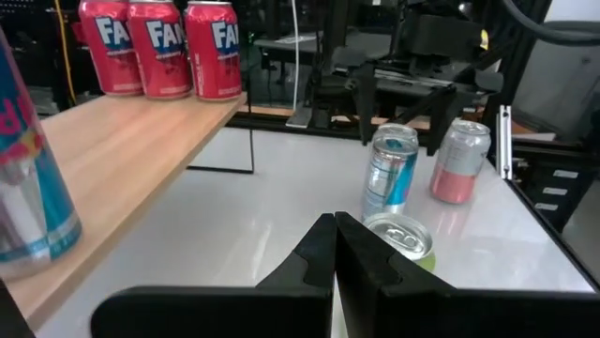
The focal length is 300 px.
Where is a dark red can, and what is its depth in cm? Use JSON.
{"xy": [155, 18], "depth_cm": 36.3}
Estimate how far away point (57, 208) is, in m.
0.16
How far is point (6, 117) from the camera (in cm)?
12.9
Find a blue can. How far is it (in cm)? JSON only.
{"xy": [40, 223], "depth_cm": 15.0}
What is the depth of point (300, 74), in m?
1.04
